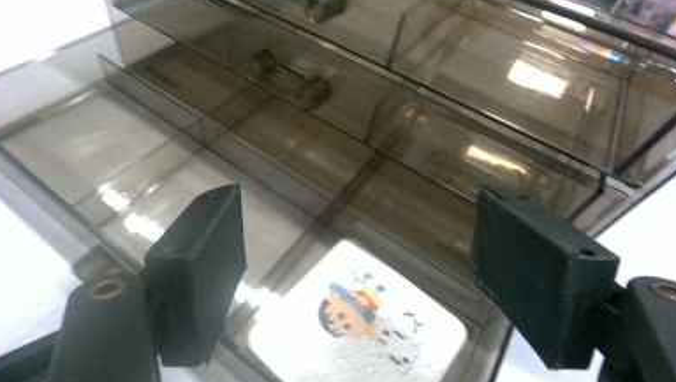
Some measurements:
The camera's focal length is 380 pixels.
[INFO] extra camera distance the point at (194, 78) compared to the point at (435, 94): 3.0 inches.
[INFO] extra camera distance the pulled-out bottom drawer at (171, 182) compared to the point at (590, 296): 4.1 inches.
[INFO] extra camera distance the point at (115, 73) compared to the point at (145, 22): 1.2 inches.
